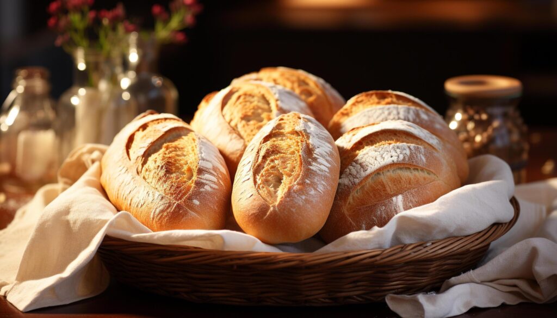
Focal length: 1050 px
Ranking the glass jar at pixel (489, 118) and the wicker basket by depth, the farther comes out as the glass jar.
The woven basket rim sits ninety-six centimetres from the camera.
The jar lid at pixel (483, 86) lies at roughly one hundred twenty-eight centimetres from the camera.
